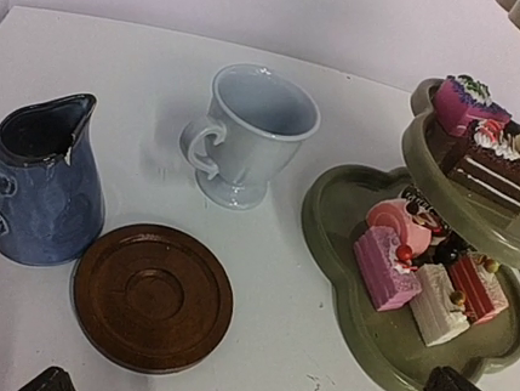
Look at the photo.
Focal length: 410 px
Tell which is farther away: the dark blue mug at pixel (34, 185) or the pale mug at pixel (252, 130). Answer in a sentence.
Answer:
Out of the dark blue mug at pixel (34, 185) and the pale mug at pixel (252, 130), the one further from the camera is the pale mug.
